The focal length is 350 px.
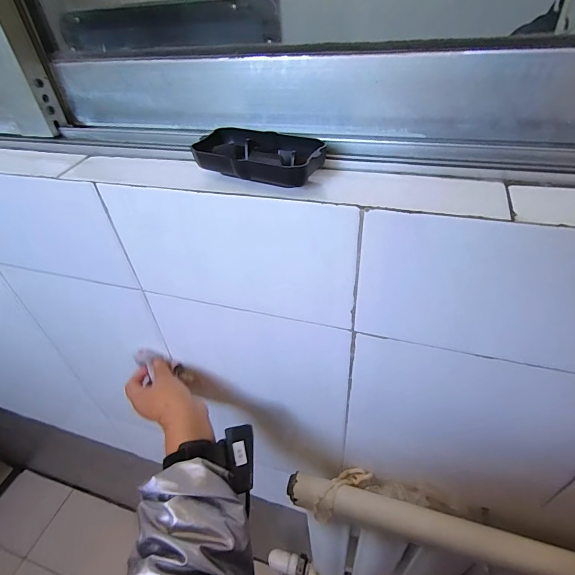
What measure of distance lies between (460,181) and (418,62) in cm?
9.8

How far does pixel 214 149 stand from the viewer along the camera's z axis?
29.4 cm

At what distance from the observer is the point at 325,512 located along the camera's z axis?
1.569ft

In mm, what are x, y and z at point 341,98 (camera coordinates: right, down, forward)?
(47, -164, 305)

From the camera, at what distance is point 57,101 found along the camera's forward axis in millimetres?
385

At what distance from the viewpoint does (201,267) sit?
37.8 centimetres

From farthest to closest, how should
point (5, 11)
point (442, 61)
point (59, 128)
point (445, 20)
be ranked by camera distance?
point (445, 20) → point (59, 128) → point (5, 11) → point (442, 61)

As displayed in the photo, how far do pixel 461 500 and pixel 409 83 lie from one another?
0.527m

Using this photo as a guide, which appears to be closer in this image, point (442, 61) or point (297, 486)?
point (442, 61)

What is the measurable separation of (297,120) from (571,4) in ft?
5.173

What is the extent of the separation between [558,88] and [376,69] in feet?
0.434

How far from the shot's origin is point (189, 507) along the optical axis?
13.40 inches

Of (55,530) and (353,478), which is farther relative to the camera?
(55,530)

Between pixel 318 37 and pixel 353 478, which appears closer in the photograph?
pixel 353 478

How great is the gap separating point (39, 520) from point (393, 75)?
1.719m

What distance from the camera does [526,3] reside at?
1.380 m

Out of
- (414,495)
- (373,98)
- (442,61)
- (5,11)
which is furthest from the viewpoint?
(414,495)

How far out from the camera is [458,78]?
270 mm

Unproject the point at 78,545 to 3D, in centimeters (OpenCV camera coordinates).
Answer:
(-79.4, 97.7, 133.2)

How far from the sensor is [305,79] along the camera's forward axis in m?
0.302

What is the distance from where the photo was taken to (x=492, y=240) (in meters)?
0.247

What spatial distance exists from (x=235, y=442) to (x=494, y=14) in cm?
197.0

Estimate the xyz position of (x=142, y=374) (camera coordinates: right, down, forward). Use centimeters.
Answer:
(-20.7, 12.4, 50.0)
